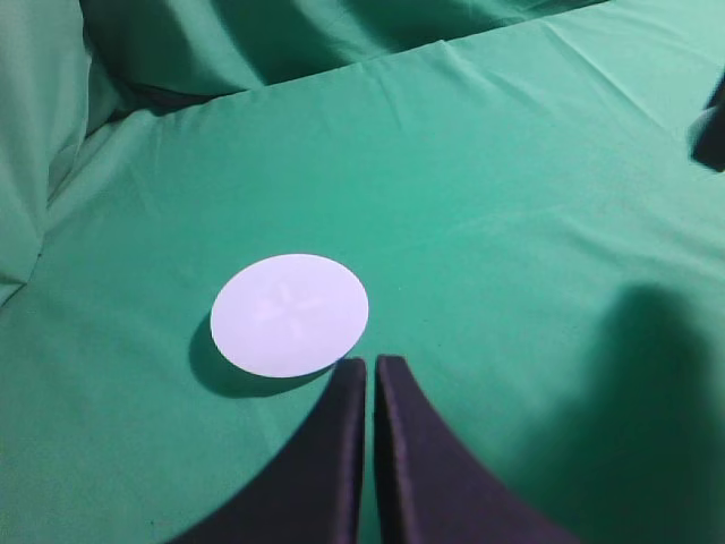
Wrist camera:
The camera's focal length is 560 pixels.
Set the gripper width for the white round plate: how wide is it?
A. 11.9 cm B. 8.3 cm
A
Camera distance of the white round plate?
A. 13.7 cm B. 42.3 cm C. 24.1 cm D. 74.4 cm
B
